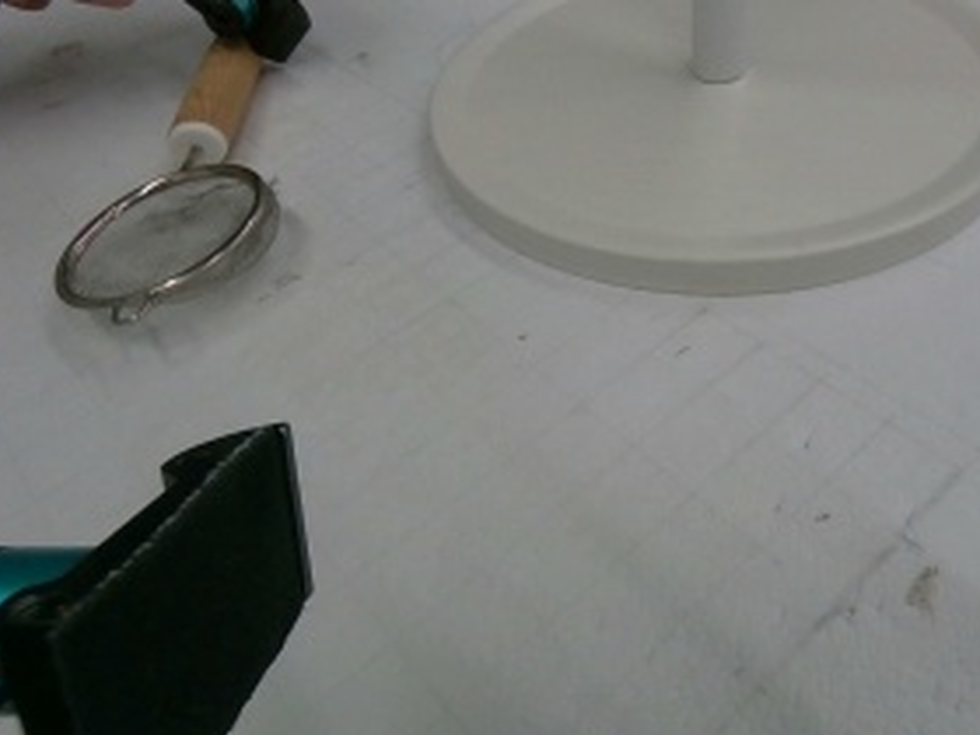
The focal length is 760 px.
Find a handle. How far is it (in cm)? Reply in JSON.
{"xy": [218, 96], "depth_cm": 29.1}
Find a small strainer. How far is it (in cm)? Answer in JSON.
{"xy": [180, 236], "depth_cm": 26.1}
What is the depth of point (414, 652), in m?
0.159
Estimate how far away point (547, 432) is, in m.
0.192
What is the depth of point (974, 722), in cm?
14.0
